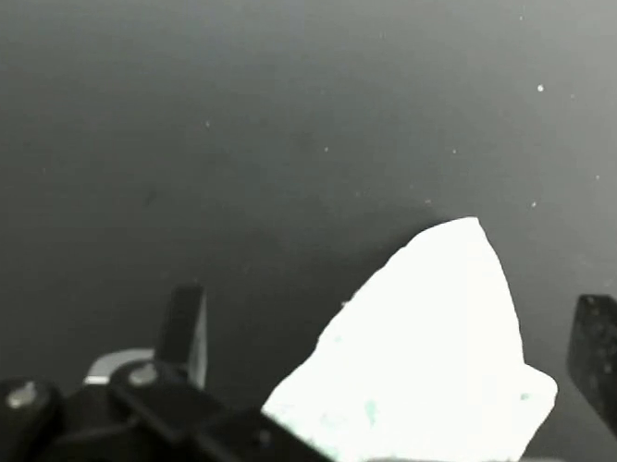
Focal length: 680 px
### In the actual world, the cloth at <425, 356> is how far from pixel <364, 105>?
136 mm

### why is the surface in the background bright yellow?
It's not yellow, it's dark grey.

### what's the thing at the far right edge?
a black gripper finger

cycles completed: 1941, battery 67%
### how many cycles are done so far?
1941 cycles

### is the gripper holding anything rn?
It doesn't look like it's gripping anything, though the white item sits between the jaws and partly behind the left one.

### What's the distance to the cloth at <425, 356> from the camera position?
295 mm

